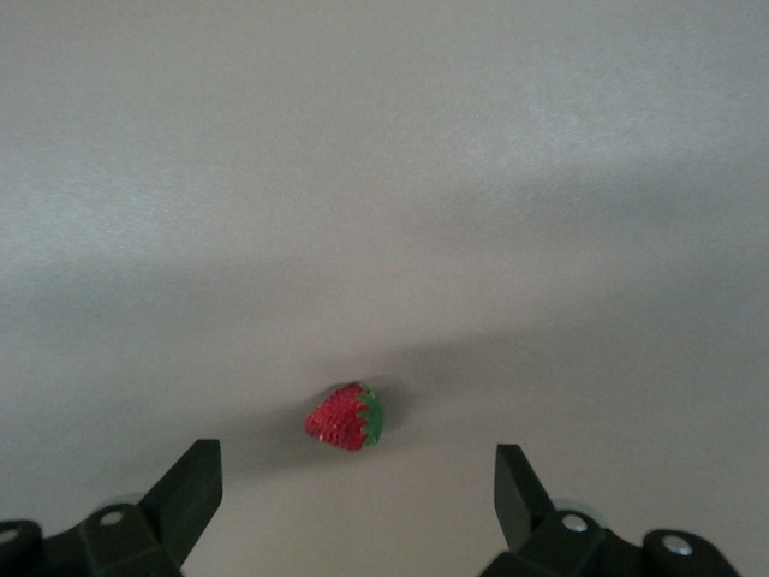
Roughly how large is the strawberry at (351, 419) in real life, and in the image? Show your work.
True size ≈ 3.0 cm
Opposite edges: (328, 443), (376, 395)
Size in pixels = √((376 − 328)² + (443 − 395)²) = 68 px
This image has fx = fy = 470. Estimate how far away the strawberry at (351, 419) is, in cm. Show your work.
Depth = focal length × true size ÷ size in pixels = 470 × 3.0 ÷ 68 = 20.7 cm
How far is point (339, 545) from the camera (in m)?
0.25
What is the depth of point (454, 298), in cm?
22.7
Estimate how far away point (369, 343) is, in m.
0.23
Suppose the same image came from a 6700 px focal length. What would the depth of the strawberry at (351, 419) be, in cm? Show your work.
Depth = focal length × true size ÷ size in pixels = 6700 × 3.0 ÷ 68 = 295.6 cm
